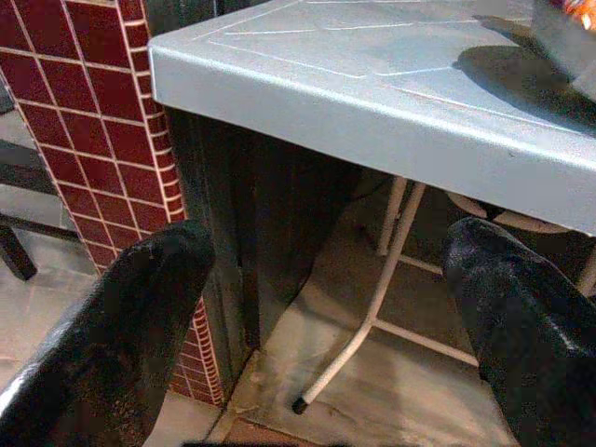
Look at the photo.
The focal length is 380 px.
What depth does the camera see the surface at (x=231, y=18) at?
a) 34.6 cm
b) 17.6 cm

a) 34.6 cm

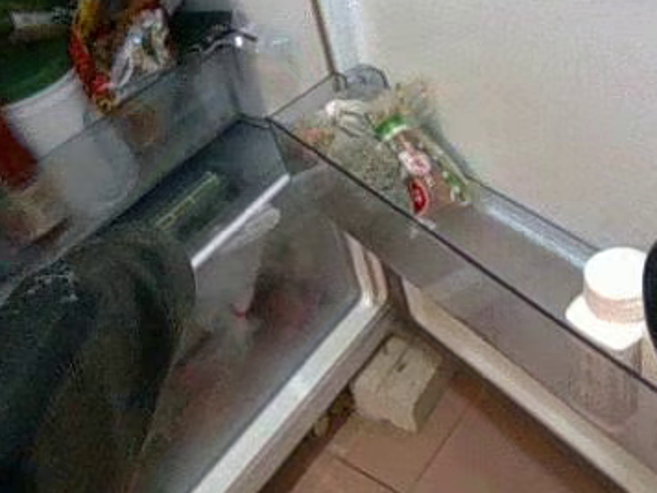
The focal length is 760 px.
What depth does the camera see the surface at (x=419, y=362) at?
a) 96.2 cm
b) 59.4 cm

a) 96.2 cm

